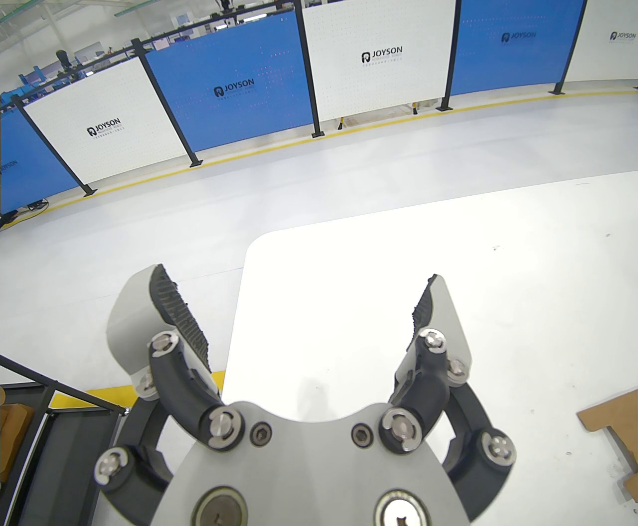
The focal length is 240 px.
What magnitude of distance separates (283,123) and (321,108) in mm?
427

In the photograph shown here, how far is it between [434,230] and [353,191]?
144.4 centimetres

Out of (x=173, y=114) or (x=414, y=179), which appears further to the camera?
(x=173, y=114)

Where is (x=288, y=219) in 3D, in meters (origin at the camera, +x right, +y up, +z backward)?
(-0.146, 0.334, -1.650)

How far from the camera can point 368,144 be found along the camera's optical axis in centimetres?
222.7

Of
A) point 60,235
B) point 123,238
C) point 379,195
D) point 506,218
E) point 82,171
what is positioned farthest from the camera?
point 82,171

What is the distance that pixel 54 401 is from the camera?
3.382 ft

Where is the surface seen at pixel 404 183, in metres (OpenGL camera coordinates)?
(0.673, 0.605, -1.689)

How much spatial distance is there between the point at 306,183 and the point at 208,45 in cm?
153.6

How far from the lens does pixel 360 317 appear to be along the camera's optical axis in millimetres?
302

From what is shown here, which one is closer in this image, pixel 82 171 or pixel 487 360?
pixel 487 360

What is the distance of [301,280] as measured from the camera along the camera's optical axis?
35.8 cm

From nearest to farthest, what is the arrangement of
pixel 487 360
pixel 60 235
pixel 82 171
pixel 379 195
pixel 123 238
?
pixel 487 360, pixel 379 195, pixel 123 238, pixel 60 235, pixel 82 171

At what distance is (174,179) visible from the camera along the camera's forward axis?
250.5cm

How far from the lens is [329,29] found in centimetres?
198.9

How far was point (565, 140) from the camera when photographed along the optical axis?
67.48 inches

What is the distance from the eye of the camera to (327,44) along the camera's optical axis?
2067 millimetres

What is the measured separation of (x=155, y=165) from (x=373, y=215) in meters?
3.153

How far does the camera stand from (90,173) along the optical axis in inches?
101.33

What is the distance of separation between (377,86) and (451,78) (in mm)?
772

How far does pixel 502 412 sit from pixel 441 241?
0.773ft

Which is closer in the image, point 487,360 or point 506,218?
point 487,360

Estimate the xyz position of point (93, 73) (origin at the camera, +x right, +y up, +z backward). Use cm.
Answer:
(-197.5, 177.8, -196.3)
